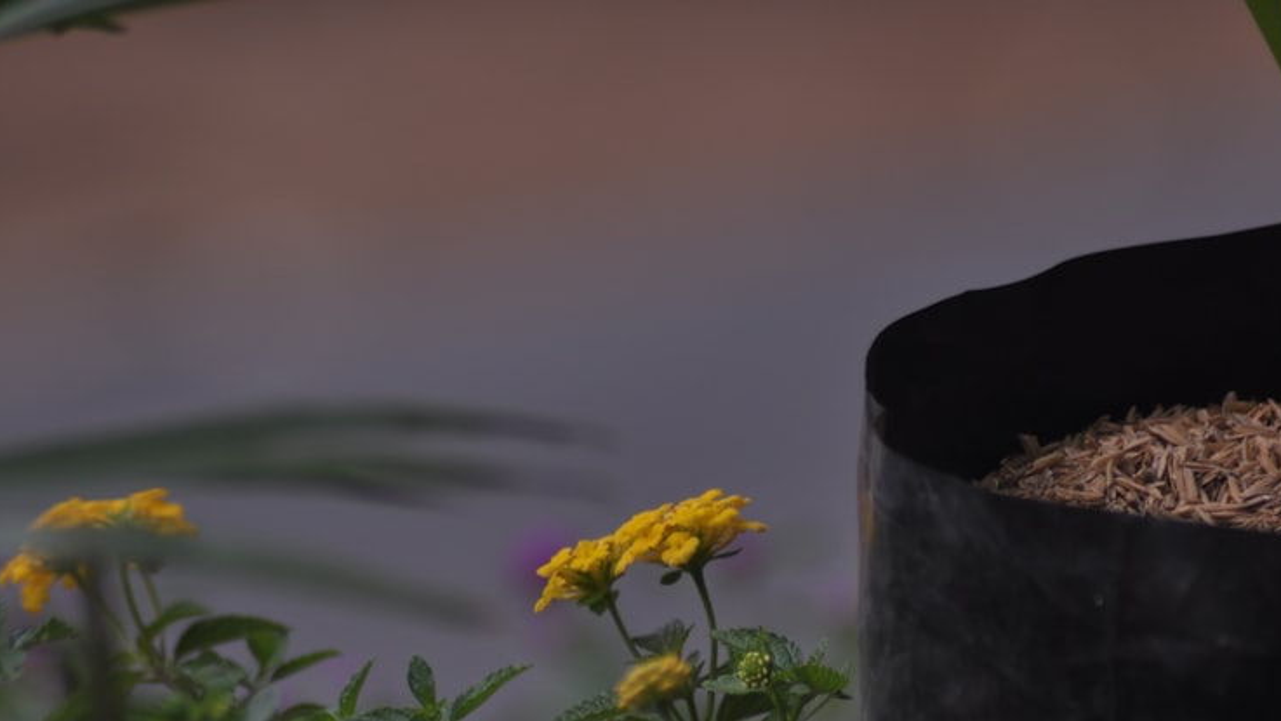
Relative to the camera, the yellow flower near (87, 516) sits at a depth of 0.803 m.
Seen from the camera, the yellow flower cluster near (647, 546) lies at a depth of 0.799 m.
The real-world distance between the surface at (909, 647) and the surface at (1191, 584) is approximately 0.081 m.
The surface at (1234, 284) has a depth from the camera of 0.841 m.
The Euclidean distance from the yellow flower near (87, 516) to the yellow flower cluster near (647, 546) measures 0.143 m.
The distance from the camera to the surface at (899, 641) is 0.738 m.
